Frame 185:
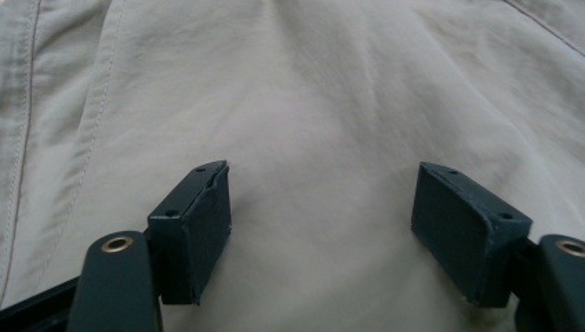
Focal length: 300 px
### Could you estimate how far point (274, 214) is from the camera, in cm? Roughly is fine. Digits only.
12

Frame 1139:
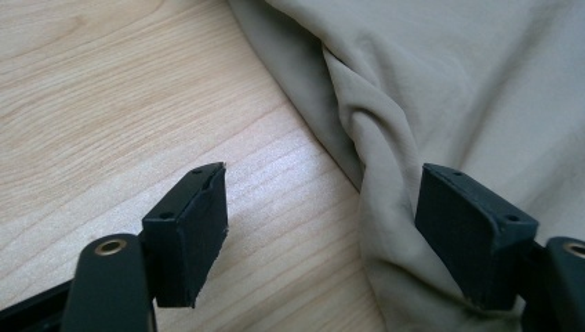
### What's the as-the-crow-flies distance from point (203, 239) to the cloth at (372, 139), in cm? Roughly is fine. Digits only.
6

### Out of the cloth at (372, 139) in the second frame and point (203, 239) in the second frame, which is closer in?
point (203, 239) in the second frame

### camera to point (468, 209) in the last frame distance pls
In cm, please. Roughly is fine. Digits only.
7

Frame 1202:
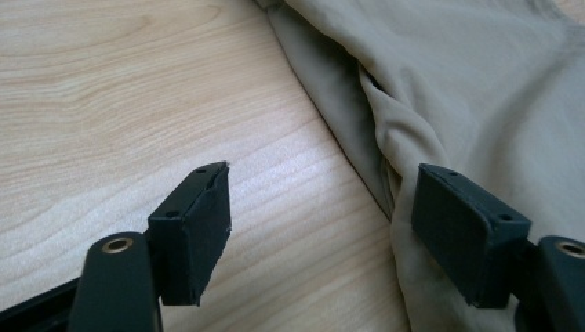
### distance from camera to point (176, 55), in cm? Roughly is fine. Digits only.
16

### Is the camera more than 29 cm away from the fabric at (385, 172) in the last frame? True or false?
False.

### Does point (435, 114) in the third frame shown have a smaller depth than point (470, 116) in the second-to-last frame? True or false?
False.

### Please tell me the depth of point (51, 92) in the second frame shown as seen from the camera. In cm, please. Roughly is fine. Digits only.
13

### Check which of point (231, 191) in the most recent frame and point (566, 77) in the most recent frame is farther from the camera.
point (566, 77) in the most recent frame

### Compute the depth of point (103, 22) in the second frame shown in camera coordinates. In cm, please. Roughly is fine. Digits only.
15

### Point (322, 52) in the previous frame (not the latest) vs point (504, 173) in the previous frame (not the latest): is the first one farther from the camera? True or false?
True.

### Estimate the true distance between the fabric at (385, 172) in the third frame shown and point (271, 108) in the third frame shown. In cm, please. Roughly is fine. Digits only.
7

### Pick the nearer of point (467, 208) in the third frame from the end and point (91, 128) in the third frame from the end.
point (467, 208) in the third frame from the end

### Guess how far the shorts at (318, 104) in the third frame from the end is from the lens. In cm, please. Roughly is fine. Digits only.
15

